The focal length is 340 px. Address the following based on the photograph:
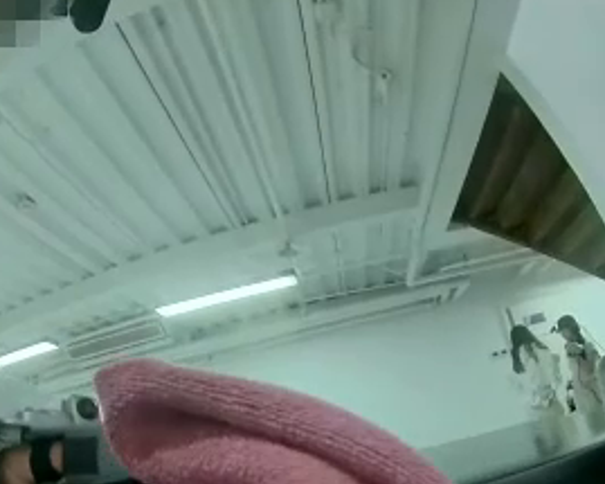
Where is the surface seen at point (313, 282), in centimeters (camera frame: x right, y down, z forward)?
(12.0, 43.0, 368.2)

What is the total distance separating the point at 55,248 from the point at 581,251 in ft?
13.671

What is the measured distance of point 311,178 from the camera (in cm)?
246.5

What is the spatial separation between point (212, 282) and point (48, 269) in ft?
4.831

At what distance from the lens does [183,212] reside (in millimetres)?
2492

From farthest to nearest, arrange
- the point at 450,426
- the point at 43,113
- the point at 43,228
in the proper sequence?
the point at 450,426 → the point at 43,228 → the point at 43,113

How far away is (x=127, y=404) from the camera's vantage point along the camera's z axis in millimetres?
89

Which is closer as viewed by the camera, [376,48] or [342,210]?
[376,48]

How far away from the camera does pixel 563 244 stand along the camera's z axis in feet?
7.906

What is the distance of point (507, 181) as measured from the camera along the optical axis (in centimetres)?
235.9

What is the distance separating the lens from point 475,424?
3033 mm

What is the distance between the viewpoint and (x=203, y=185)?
231.9 cm

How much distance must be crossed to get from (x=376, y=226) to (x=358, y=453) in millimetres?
3022

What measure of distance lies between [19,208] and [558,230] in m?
3.949

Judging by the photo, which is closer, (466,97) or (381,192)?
(466,97)

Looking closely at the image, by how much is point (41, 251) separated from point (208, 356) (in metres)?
2.213

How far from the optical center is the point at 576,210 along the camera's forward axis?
7.126 ft

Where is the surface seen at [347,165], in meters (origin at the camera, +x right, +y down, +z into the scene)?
(0.305, -0.534, 2.418)

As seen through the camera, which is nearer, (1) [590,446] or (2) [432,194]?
(1) [590,446]

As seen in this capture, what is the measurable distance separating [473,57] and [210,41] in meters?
1.207

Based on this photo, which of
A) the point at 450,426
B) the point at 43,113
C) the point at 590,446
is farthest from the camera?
the point at 450,426

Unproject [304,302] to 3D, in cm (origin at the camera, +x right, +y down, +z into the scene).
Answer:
(2.3, 70.8, 399.1)

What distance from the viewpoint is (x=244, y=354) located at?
382.8 cm
